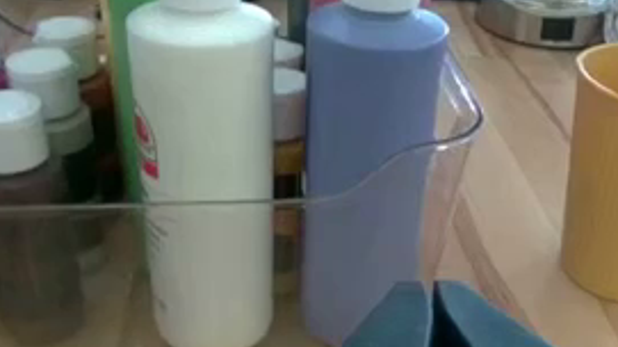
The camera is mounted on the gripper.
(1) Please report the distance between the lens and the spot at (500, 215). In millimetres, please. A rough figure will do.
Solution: 406mm
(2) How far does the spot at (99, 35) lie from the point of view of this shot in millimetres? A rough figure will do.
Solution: 345mm
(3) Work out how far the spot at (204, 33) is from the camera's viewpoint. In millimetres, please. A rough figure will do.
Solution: 235mm
